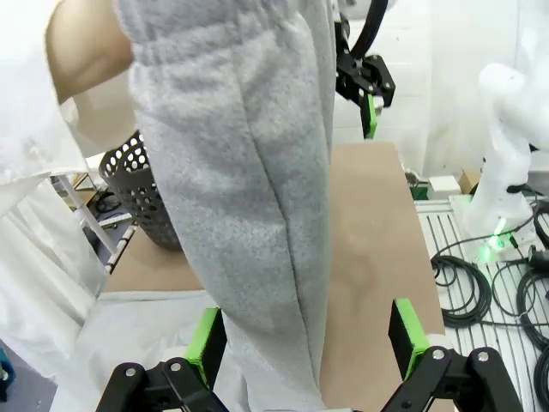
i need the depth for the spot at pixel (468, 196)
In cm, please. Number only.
73.3
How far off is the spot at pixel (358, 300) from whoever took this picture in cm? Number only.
43.9
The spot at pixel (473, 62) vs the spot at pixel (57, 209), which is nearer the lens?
spot at pixel (57, 209)
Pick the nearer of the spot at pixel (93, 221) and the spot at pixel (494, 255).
spot at pixel (494, 255)
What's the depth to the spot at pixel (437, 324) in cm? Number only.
38.3
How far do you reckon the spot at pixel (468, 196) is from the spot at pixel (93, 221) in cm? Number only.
191.9
